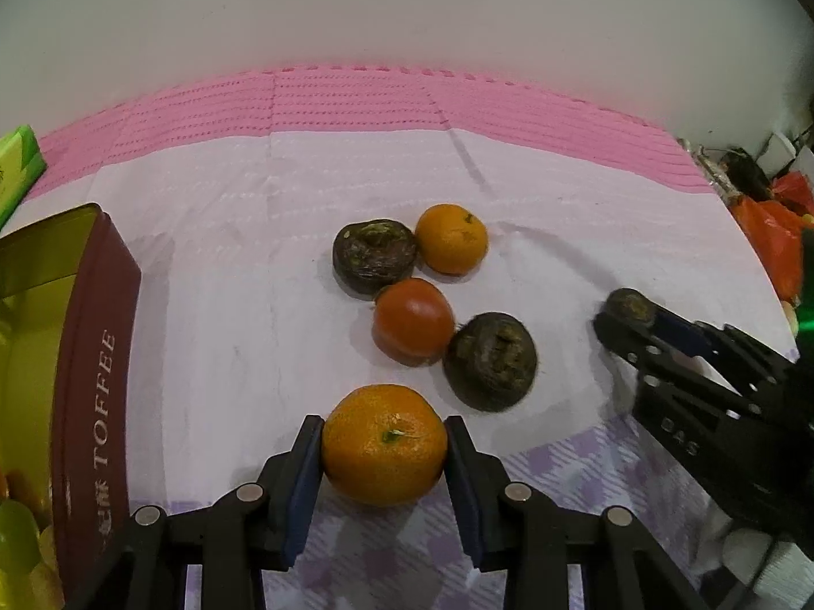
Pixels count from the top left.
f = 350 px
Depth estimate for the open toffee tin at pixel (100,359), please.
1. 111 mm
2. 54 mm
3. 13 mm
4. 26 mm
1

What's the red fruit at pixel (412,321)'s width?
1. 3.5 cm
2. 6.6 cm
1

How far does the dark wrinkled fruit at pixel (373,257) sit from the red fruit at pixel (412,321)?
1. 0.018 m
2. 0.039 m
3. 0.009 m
2

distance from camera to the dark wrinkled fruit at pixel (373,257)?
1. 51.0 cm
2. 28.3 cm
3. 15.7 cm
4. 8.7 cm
3

